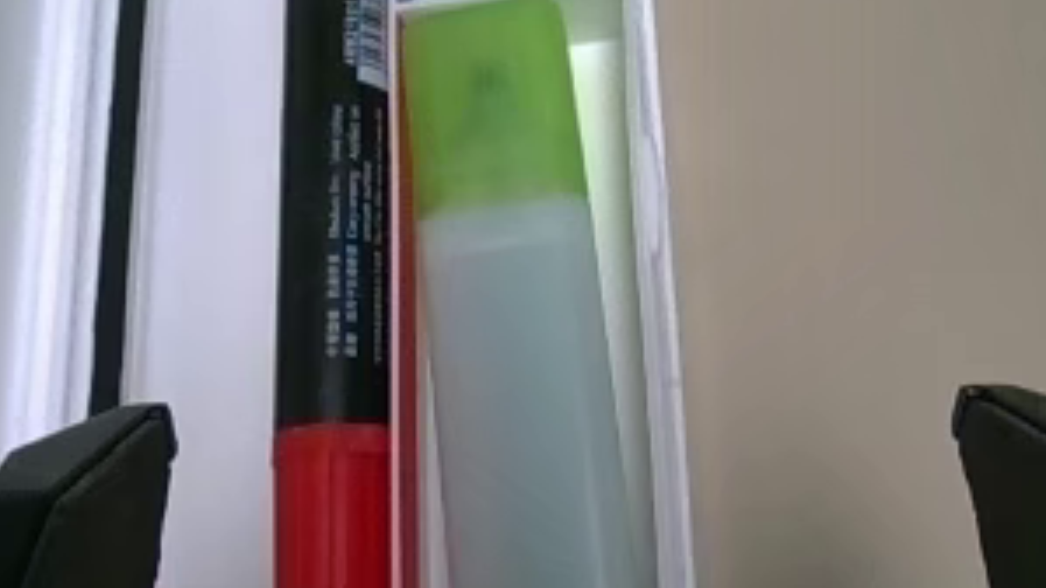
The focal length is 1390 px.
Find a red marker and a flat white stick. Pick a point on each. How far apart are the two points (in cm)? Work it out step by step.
Red marker: at (337, 285), depth ~ 19.9 cm
Flat white stick: at (529, 463), depth ~ 19.3 cm
Difference in the image plane ~ 3.7 cm
Depth difference = 19.9 - 19.3 = 0.6 cm
Straight-line distance = sqrt(difference in the image plane**2 + depth difference**2) = sqrt(3.7**2 + 0.6**2) = 3.7 cm
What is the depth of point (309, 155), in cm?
20.7
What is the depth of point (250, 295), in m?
0.21
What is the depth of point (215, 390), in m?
0.21
